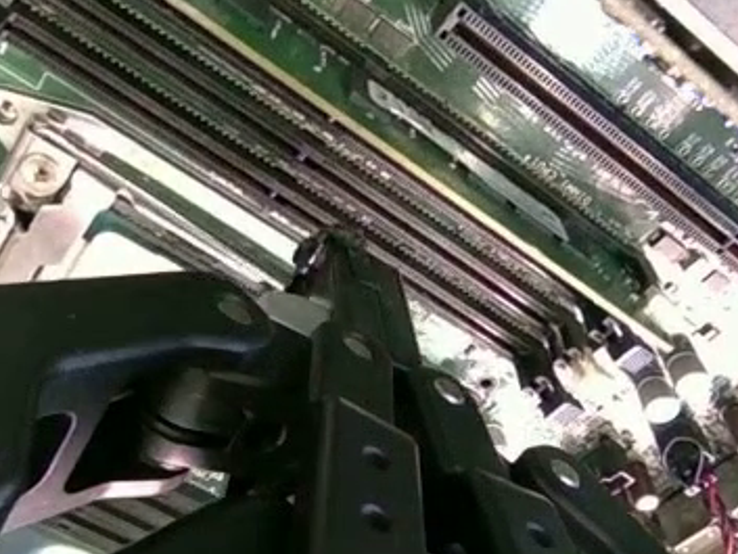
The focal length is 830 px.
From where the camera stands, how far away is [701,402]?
0.213 metres

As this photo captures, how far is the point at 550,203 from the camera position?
0.561ft

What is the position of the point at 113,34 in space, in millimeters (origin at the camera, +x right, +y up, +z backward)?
(-47, 45, -153)

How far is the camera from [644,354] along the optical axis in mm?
178

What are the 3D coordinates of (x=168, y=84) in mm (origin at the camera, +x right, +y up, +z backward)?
(-39, 37, -159)

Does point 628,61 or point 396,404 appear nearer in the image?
point 396,404

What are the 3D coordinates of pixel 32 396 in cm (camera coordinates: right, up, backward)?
(-3.4, -1.2, -8.0)

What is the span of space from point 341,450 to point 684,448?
0.468ft

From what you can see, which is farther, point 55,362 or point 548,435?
point 548,435

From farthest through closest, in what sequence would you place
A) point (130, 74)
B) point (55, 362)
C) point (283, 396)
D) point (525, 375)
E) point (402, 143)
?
point (525, 375), point (130, 74), point (402, 143), point (283, 396), point (55, 362)

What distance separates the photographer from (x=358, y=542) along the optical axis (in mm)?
78

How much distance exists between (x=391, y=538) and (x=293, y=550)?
0.033ft

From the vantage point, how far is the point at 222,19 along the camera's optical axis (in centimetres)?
12.7

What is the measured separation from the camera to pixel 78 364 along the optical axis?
3.52 inches

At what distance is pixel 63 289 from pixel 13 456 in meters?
0.031

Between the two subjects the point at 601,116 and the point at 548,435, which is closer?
the point at 601,116

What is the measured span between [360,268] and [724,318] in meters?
0.097

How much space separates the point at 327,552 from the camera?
75mm

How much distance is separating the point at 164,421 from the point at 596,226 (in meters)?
0.110

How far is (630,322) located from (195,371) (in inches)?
3.41

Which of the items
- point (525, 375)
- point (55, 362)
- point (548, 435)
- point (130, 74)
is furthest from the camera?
point (548, 435)

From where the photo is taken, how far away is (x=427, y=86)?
0.166 meters

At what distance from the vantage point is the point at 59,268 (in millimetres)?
177
